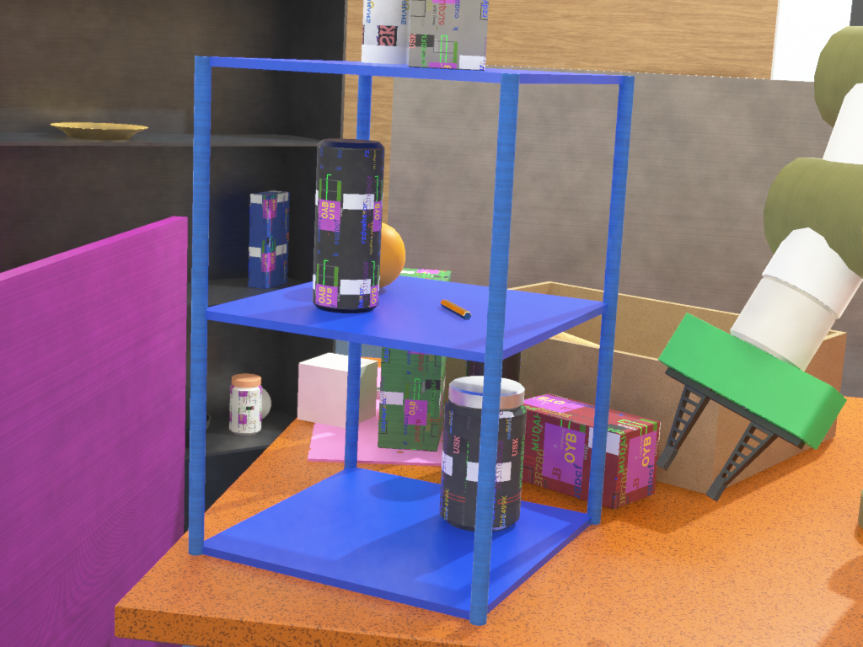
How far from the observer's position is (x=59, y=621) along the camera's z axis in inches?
58.50

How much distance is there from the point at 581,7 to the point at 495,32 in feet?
0.994

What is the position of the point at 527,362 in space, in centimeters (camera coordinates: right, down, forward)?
(10.1, 4.1, 140.1)

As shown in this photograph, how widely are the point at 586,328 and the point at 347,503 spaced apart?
58.9 centimetres

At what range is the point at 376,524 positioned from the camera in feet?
3.767

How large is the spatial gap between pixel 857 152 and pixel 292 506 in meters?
0.559

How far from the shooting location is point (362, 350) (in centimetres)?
460.7

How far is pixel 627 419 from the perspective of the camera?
126.6cm

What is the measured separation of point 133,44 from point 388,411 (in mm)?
1295

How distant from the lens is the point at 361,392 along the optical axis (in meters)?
1.465

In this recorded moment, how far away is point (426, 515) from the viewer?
46.27 inches

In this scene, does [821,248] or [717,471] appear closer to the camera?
[821,248]

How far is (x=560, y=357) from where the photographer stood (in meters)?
1.374

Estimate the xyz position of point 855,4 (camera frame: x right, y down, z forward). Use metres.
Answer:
(1.059, -0.796, 3.337)

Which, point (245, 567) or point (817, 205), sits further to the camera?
point (245, 567)

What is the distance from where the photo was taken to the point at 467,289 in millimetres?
1192

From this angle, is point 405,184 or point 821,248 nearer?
point 821,248
